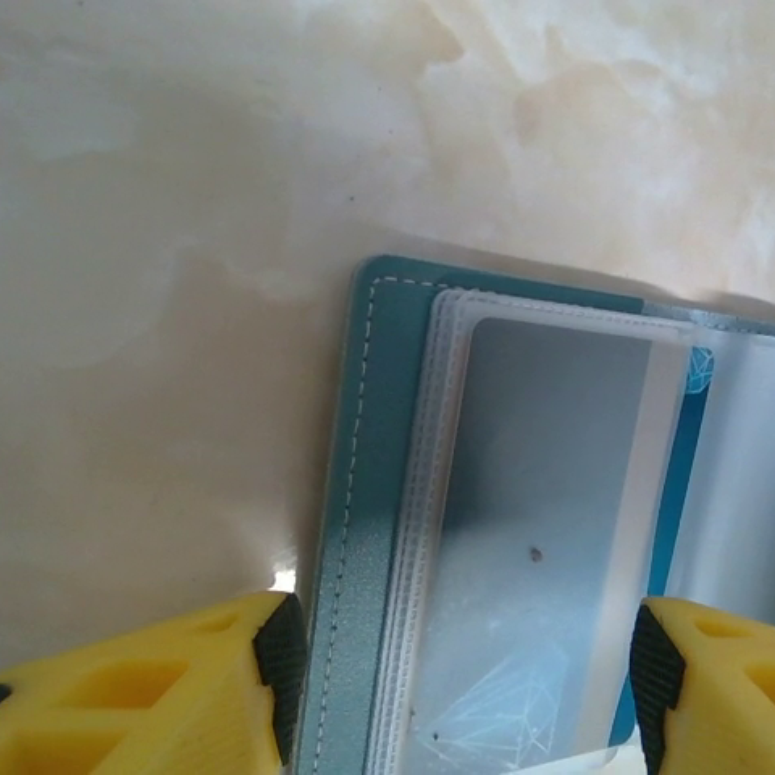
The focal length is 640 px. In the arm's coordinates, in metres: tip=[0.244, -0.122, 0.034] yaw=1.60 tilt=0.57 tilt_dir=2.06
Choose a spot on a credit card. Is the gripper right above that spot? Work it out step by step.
Credit card: at (554, 517)
Going straight down, the gripper lands at: (429, 586)
Error right in the picture: about 0.025 m
Error up in the picture: about 0.007 m
Picture right, in the arm's axes = (cos(yaw), sin(yaw)) = (cos(1.60), sin(1.60)) = (-0.029, 1.000)
Picture up, in the arm's axes = (-sin(yaw), cos(yaw)) = (-1.000, -0.029)
Move = error right * picture right + error up * picture up = 0.025 * (-0.029, 1.000) + 0.007 * (-1.000, -0.029) = (-0.008, 0.025) m
Goal = tip + move = (0.244, -0.122) + (-0.008, 0.025) = (0.236, -0.097) m
Distance to move = sqrt((-0.008)^2 + 0.025^2) = 0.026 m
Lined up (within 0.02 m)? 0.026 >= 0.02, so no
